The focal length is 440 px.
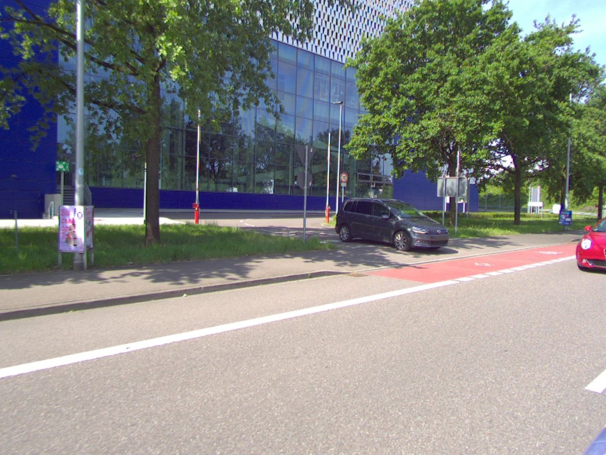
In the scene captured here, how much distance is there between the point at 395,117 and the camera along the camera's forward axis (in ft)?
80.6

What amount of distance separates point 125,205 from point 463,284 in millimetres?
30304

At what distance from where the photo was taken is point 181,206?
37.4 meters

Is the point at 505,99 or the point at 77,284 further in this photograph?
the point at 505,99

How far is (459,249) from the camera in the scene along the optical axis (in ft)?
51.4

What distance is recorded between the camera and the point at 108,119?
1442cm

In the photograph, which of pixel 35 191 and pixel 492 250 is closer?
pixel 492 250

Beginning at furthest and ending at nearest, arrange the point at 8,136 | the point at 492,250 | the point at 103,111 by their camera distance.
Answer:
the point at 8,136 > the point at 492,250 > the point at 103,111

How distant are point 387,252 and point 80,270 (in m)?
8.94

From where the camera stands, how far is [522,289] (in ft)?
28.7

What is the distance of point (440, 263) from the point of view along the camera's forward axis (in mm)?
12459

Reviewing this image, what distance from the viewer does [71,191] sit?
95.0 ft

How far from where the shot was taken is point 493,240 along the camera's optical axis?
1955 centimetres

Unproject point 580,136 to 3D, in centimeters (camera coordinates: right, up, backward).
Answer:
(1815, 576, -3026)

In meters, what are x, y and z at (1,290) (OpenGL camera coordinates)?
(-4.70, -0.95, -6.51)

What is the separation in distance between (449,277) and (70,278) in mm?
7753

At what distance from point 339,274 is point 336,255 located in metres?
2.68

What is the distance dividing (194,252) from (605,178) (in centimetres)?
4702

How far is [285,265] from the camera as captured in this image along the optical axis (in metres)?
10.2

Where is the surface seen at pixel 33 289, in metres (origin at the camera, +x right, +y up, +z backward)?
(-4.32, -0.95, -6.74)

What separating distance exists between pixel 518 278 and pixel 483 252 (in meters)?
5.66

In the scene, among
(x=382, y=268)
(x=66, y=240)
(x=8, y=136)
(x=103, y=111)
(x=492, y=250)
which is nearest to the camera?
(x=66, y=240)

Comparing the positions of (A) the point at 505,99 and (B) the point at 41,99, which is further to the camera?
(A) the point at 505,99
